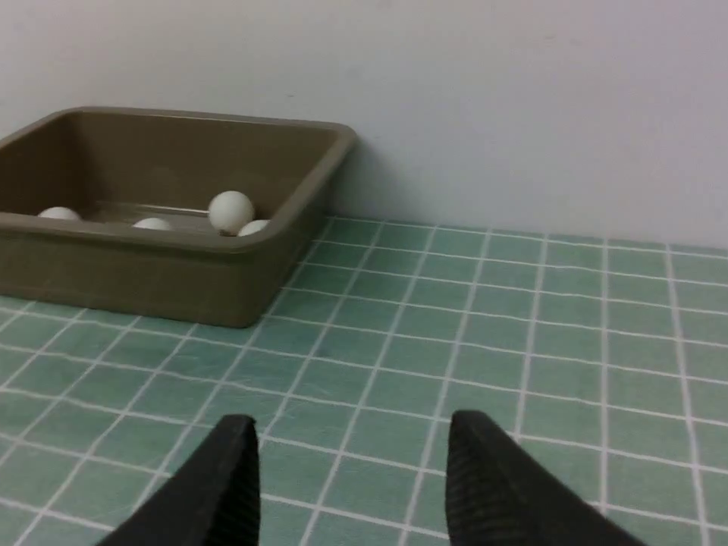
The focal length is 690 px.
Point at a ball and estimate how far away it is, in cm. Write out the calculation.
Pixel: (232, 209)
Edges: (213, 227), (246, 196)
Size in the image = sqrt((246 - 213)**2 + (227 - 196)**2) = 45 px
Physical size ~ 3.9 cm
Distance = focal length * physical size / size in the image = 690 * 3.9 / 45 = 59.8 cm
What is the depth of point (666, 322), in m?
0.490
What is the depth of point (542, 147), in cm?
56.7
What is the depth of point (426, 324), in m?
0.500
